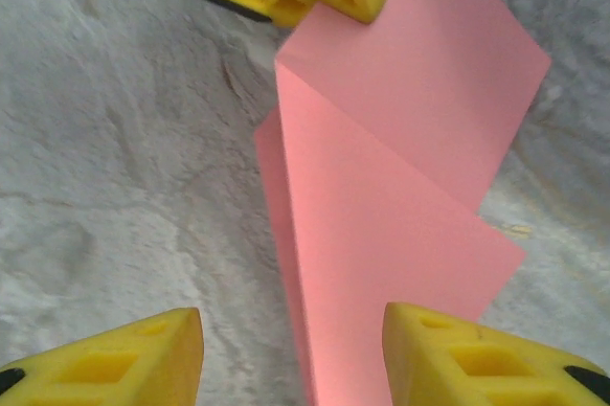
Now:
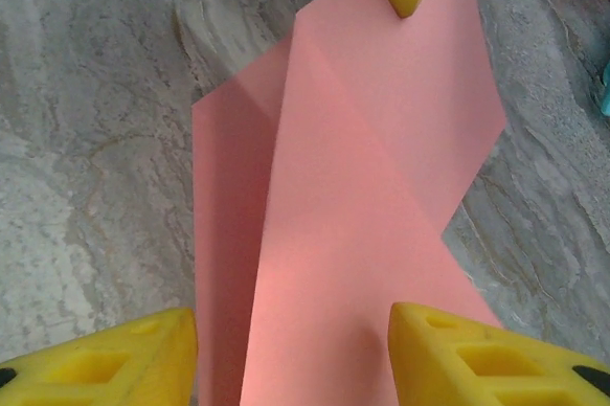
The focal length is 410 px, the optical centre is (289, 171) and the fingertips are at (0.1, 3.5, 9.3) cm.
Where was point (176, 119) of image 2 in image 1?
[237, 148]
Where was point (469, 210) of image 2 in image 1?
[526, 161]
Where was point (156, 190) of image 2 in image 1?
[230, 205]
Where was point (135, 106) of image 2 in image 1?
[207, 146]
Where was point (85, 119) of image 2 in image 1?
[176, 165]
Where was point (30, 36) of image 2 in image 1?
[135, 118]
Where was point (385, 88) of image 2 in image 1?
[369, 88]
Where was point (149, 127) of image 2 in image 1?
[218, 159]
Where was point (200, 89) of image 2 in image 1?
[252, 120]
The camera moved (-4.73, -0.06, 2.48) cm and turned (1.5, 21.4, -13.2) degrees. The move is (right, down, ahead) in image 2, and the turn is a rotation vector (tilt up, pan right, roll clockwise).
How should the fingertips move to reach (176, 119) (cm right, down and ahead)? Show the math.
In image 1: (237, 148)
Lens distortion: small
With the camera's turn undone = (237, 148) rotated by (-1.5, -21.4, 13.2) degrees = (74, 125)
Disparity in x = 74 - 176 = -102 px
Pixels from centre = 74 - 289 = -215 px
Depth = (focal length * move right - pixels from centre * move ahead) / disparity = (410 * (-4.73) - (-215) * 2.48) / (-102) = (-1939.3 - (-533.2)) / (-102) = -1406.1 / (-102) = 13.8 cm
Right of the camera = (x - centre x) * depth / focal length = (176 - 289) * 13.8 / 410 = -3.8 cm
Down from the camera = (y - centre y) * depth / focal length = (119 - 171) * 13.8 / 410 = -1.8 cm
Offset = (right, down, depth) - fingertips = (-3.8, -1.8, 13.8) - (0.1, 3.5, 9.3) = (-3.9, -5.3, 4.5) cm
Would closing now pinch that exact spot? no
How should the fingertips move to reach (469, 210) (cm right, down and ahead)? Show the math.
In image 1: (526, 161)
Lens distortion: small
With the camera's turn undone = (526, 161) rotated by (-1.5, -21.4, 13.2) degrees = (348, 204)
Disparity in x = 348 - 469 = -121 px
Pixels from centre = 348 - 289 = 59 px
Depth = (focal length * move right - pixels from centre * move ahead) / disparity = (410 * (-4.73) - 59 * 2.48) / (-121) = (-1939.3 - 146.32) / (-121) = -2085.62 / (-121) = 17.2 cm
Right of the camera = (x - centre x) * depth / focal length = (469 - 289) * 17.2 / 410 = 7.6 cm
Down from the camera = (y - centre y) * depth / focal length = (210 - 171) * 17.2 / 410 = 1.6 cm
Offset = (right, down, depth) - fingertips = (7.6, 1.6, 17.2) - (0.1, 3.5, 9.3) = (7.5, -1.9, 7.9) cm
Would closing now pinch that exact spot? no
